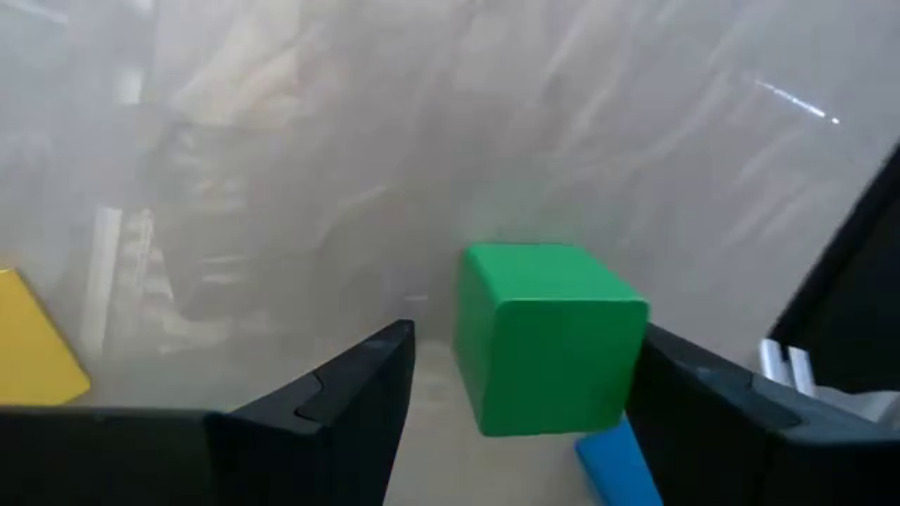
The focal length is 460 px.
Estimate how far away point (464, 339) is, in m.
0.101
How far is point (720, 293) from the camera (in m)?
0.121
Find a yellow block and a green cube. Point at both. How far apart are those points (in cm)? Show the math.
Yellow block: pixel (31, 345), depth ≈ 9.2 cm
Green cube: pixel (549, 338), depth ≈ 8.2 cm
Gap across the image ≈ 10.3 cm
Depth gap = 9.2 − 8.2 = 1.0 cm
Distance = √(gap across the image² + depth gap²) = √(10.3² + 1.0²) = 10.3 cm
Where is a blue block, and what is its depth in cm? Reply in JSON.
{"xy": [619, 465], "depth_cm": 12.0}
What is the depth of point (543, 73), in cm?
9.3
